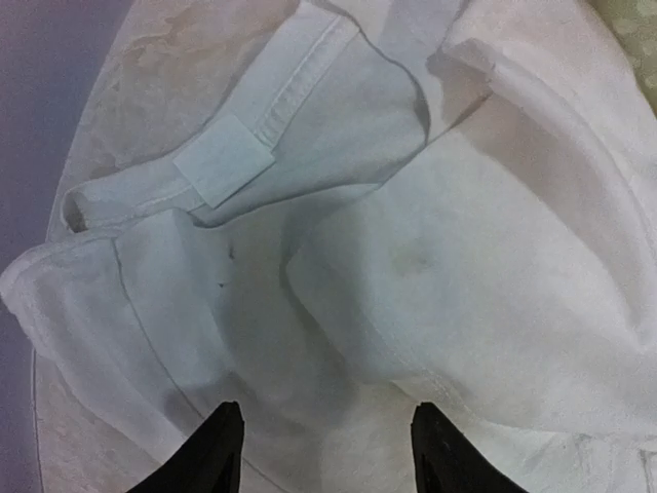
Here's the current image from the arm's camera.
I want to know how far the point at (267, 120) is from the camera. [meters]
0.132
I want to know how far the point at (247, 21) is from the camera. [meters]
0.133
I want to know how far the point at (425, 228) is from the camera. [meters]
0.119
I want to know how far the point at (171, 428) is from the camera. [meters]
0.124
